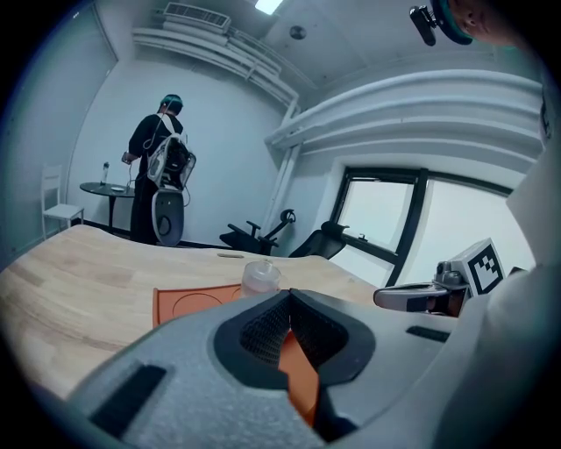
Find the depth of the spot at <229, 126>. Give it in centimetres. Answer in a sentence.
The spot at <229, 126> sits 158.5 cm from the camera.
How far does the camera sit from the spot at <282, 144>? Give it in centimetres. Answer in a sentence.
The estimated depth of the spot at <282, 144> from the camera is 185.9 cm.
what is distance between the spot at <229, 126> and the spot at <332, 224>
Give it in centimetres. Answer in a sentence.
The spot at <229, 126> and the spot at <332, 224> sit about 194.0 cm from each other.
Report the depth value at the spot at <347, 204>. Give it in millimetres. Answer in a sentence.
The estimated depth of the spot at <347, 204> from the camera is 1546 mm.
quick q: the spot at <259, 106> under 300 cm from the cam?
Yes.
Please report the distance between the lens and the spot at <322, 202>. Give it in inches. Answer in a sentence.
Measured from the camera, the spot at <322, 202> is 58.0 in away.
